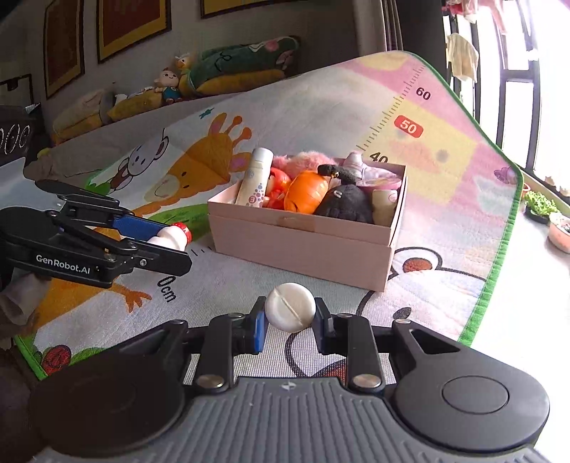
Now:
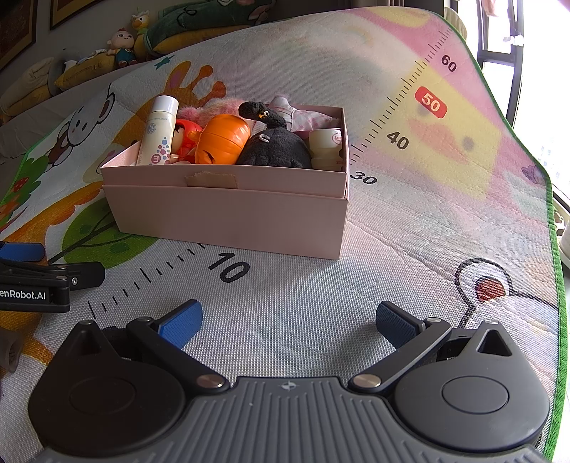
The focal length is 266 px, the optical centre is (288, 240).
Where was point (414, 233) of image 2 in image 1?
hidden
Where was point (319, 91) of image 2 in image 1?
[318, 132]
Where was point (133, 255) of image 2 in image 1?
hidden
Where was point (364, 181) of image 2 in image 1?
hidden
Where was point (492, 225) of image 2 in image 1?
[445, 221]
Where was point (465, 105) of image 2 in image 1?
[441, 125]
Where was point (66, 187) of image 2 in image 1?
[134, 207]
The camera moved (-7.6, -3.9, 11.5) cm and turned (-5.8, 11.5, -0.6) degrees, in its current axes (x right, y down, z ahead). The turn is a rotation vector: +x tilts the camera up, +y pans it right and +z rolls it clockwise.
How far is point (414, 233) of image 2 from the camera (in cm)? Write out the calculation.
Same point in image 1: hidden, so can't triangulate
Estimated depth ~ 21.2 cm
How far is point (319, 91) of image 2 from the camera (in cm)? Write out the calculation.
Same point in image 1: (318, 132)
Lens distortion: too large to triangulate
Estimated depth ~ 32.3 cm
